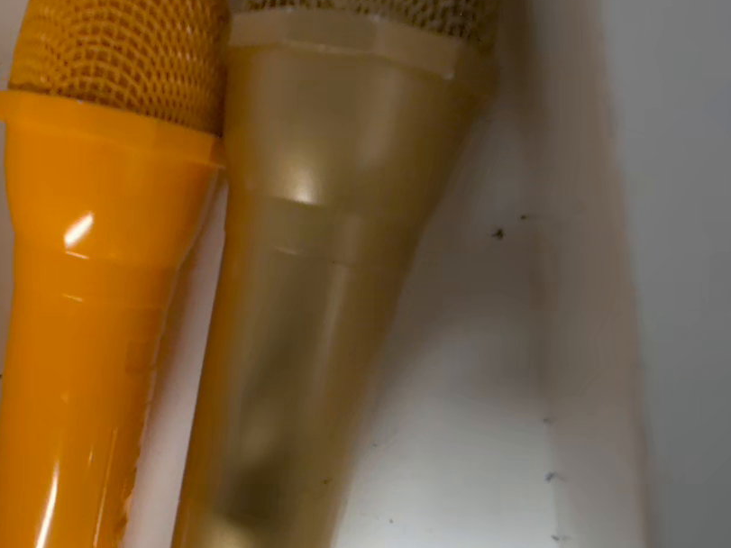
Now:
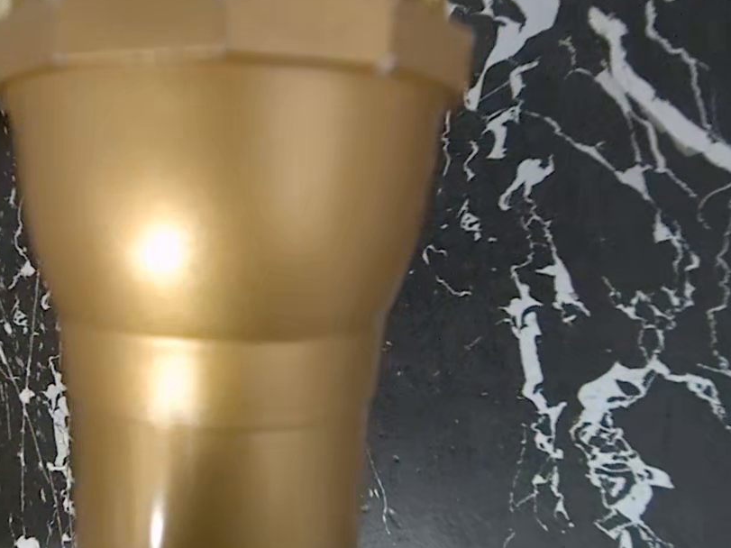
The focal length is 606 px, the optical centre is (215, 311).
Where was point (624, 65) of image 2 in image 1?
out of view
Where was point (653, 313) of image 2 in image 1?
out of view
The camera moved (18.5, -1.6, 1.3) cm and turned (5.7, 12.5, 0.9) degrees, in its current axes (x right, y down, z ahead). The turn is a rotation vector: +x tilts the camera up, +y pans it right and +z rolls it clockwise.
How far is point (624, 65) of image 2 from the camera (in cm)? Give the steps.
Same point in image 1: out of view, so can't triangulate
Depth ~ 21.9 cm
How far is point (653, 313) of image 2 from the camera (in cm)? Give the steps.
Same point in image 1: out of view, so can't triangulate
Depth ~ 21.5 cm
